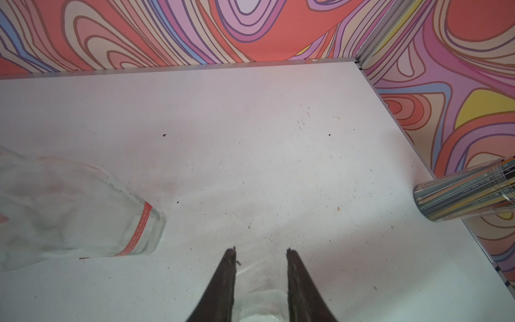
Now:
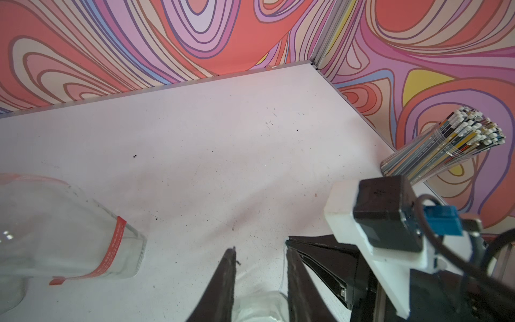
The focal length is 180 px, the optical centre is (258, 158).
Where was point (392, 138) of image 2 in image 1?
[432, 161]
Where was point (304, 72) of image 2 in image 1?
[345, 71]
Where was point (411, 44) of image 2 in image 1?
[484, 58]
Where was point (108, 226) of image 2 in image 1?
[136, 212]
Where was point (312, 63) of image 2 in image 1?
[356, 61]
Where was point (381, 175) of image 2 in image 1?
[413, 200]
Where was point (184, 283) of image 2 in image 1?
[196, 271]
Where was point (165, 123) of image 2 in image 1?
[196, 105]
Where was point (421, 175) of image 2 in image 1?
[462, 212]
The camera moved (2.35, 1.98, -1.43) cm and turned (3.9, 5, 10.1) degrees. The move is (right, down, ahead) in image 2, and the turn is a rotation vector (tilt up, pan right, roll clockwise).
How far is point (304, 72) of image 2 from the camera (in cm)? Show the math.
In image 1: (345, 71)
Lens distortion: small, but non-square pixels can throw off triangulation
Depth by eye ≈ 62.9 cm
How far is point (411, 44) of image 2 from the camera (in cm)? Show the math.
In image 1: (484, 58)
Lens distortion: small, but non-square pixels can throw off triangulation
Depth by eye ≈ 47.8 cm
